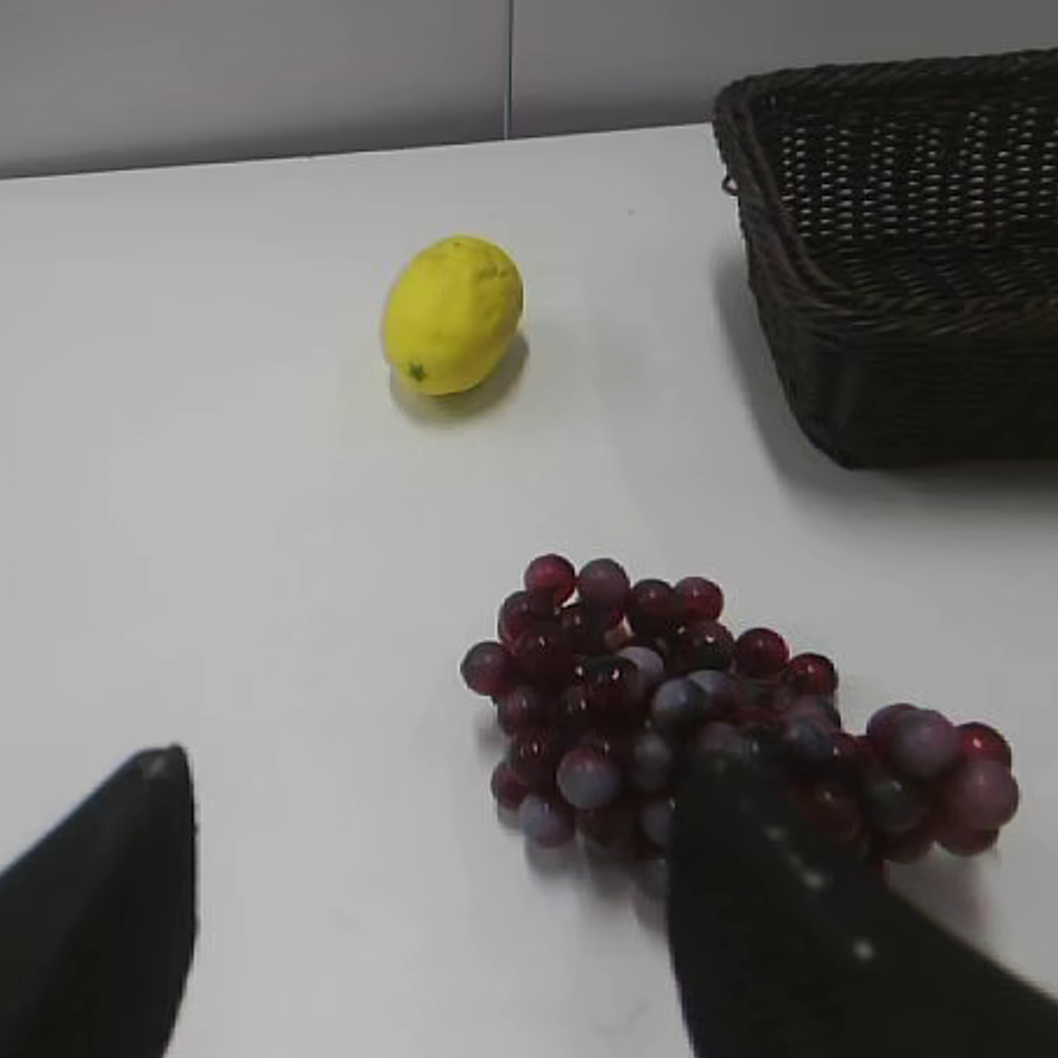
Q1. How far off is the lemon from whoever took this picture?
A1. 48.2cm

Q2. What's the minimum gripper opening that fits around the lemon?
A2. 6.0cm

